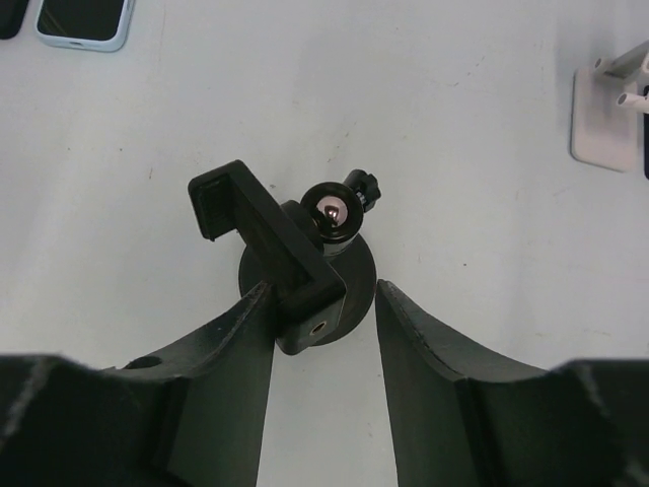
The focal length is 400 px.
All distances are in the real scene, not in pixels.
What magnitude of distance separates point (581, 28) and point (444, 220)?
0.29 meters

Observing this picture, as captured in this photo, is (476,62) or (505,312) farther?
(476,62)

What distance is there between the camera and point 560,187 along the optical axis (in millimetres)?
382

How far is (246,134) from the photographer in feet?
1.18

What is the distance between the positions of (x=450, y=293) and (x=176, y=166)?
26.3cm

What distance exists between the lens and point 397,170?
0.37 metres

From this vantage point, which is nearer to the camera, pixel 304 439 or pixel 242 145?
pixel 304 439

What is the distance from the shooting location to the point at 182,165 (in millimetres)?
345

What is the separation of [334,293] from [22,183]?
0.33 meters

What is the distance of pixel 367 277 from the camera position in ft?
1.08

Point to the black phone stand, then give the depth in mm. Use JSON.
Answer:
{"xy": [304, 266], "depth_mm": 141}

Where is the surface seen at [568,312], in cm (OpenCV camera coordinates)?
(21.5, 6.0, 35.2)

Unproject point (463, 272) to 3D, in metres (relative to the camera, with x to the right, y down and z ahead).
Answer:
(0.119, 0.023, 0.351)

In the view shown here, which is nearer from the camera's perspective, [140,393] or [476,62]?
[140,393]

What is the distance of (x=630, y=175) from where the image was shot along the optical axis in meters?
0.39

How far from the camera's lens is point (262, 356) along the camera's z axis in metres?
0.12

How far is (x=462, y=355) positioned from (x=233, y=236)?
27.9 centimetres

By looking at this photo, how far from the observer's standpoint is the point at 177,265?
1.067 ft
